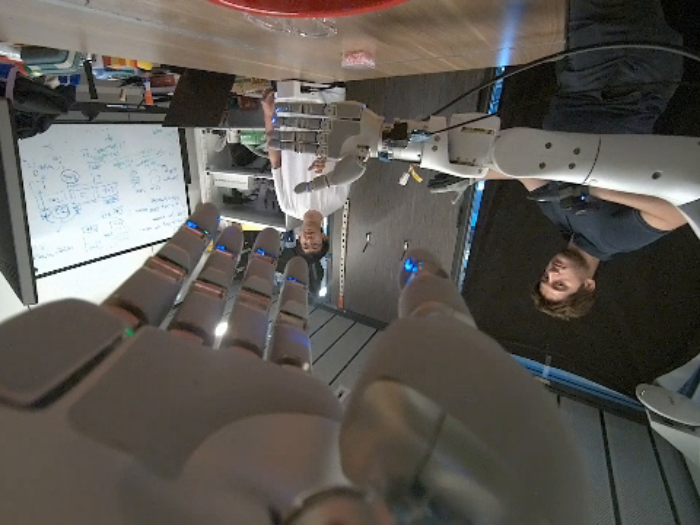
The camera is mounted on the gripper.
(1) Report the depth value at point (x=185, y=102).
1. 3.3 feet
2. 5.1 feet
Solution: 1
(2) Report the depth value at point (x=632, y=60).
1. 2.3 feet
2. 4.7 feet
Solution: 2
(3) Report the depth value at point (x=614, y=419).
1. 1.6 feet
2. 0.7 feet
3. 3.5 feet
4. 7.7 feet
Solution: 4
